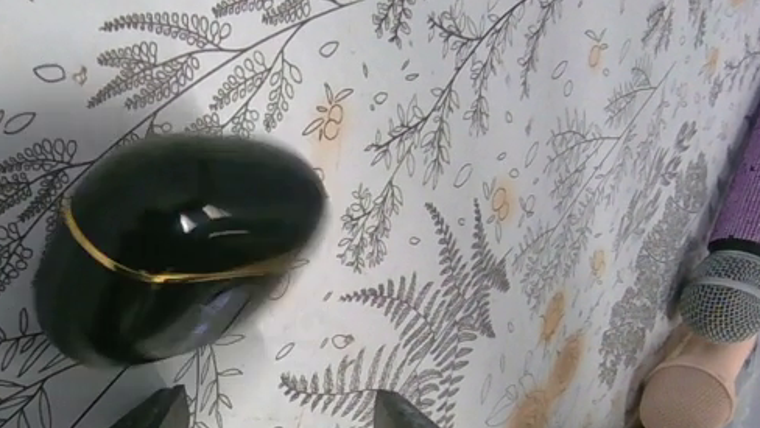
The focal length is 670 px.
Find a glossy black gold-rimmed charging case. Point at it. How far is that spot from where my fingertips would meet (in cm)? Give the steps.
Where the fingertips would meet: at (275, 399), depth ≈ 14.9 cm
Glossy black gold-rimmed charging case: at (192, 215), depth ≈ 10.2 cm
Forward = object depth − fingertip depth = 10.2 − 14.9 = -4.7 cm
Right of the fingertips ≈ -1.2 cm
Down from the fingertips ≈ -3.4 cm
Straight-line distance = √(forward² + right² + down²) = √((-4.7)² + (-1.2)² + (-3.4)²) = 5.9 cm
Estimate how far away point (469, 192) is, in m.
0.219
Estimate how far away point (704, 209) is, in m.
0.418
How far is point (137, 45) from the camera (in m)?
0.124
